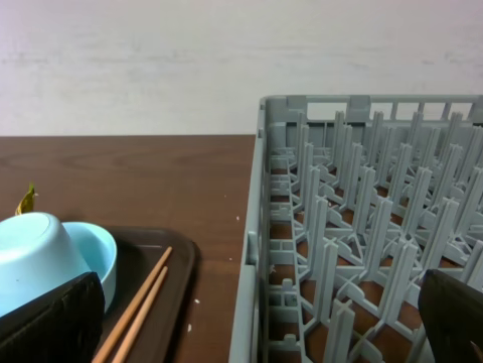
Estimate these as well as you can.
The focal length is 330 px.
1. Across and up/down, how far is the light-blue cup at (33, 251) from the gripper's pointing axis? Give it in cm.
15.8 centimeters left / 7.1 centimeters down
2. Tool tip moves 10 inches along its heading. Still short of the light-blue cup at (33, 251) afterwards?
nope
